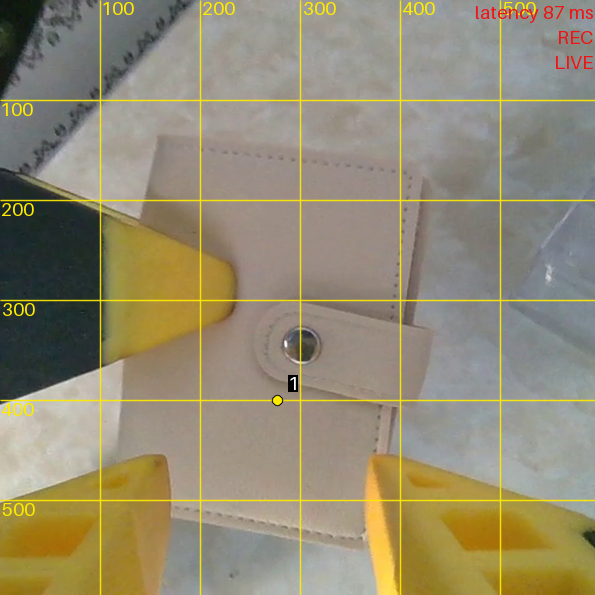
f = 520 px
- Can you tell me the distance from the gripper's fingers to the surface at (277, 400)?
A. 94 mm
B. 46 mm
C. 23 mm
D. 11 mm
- B.
